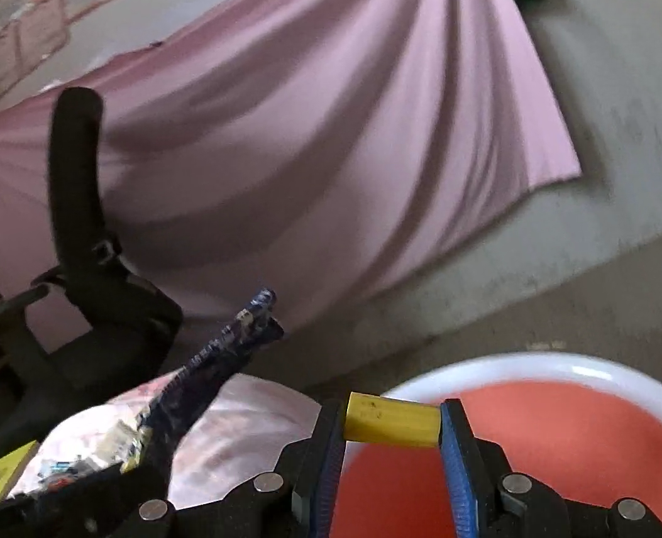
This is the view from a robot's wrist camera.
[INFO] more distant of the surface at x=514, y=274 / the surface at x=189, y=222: surface at x=514, y=274
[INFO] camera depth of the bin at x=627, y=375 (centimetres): 21.4
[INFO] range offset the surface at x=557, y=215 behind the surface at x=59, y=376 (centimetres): 64.6
